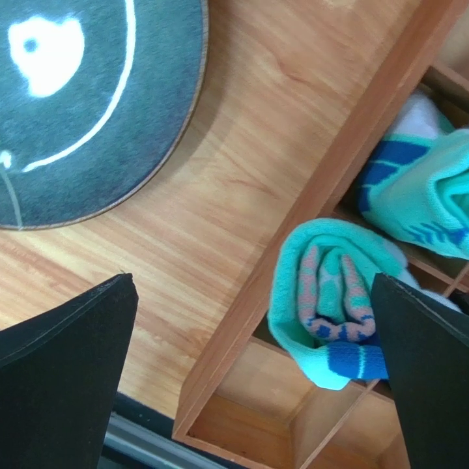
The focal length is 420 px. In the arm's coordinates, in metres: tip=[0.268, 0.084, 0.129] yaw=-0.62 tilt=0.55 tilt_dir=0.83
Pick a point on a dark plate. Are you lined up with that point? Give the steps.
Dark plate: pixel (67, 75)
Where the gripper would land: (241, 199)
Gap right in the picture ~ -0.090 m
Gap up in the picture ~ 0.073 m
Picture right, in the arm's axes = (cos(yaw), sin(yaw)) = (cos(-0.62), sin(-0.62)) = (0.814, -0.581)
Picture up, in the arm's axes = (-sin(yaw), cos(yaw)) = (0.581, 0.814)
Move = gap right * picture right + gap up * picture up = -0.090 * (0.814, -0.581) + 0.073 * (0.581, 0.814) = (-0.031, 0.112) m
Target = tip + move = (0.268, 0.084) + (-0.031, 0.112) = (0.237, 0.196) m
Length of the move = sqrt((-0.031)**2 + 0.112**2) = 0.116 m
Lined up (within 0.02 m)? 0.116 >= 0.02, so no
